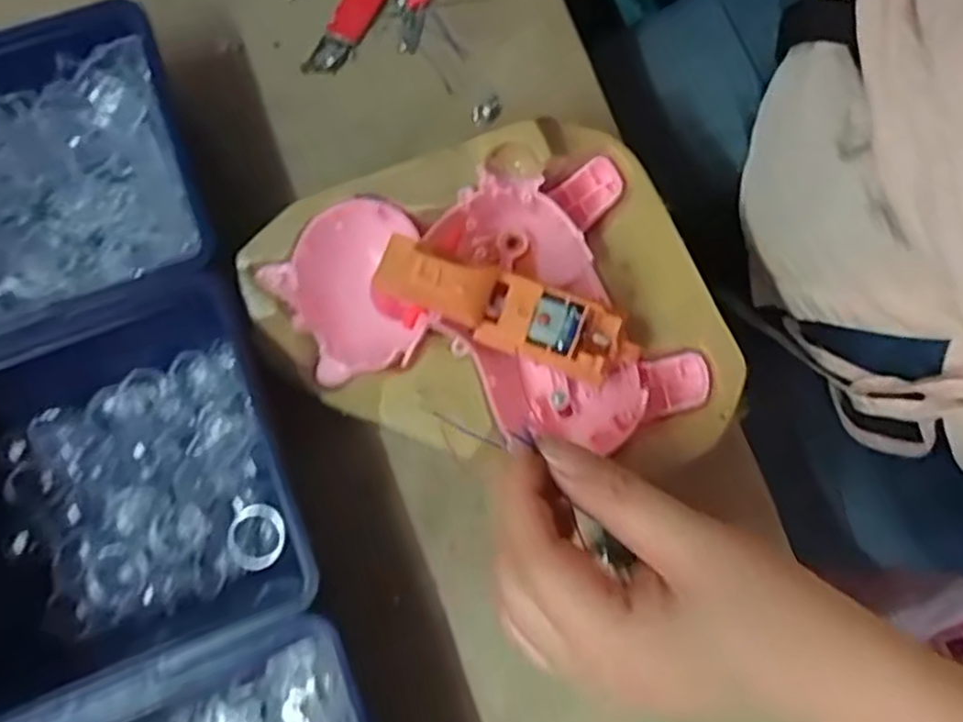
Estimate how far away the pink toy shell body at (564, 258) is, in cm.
29.8
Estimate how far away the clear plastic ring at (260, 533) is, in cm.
31.8
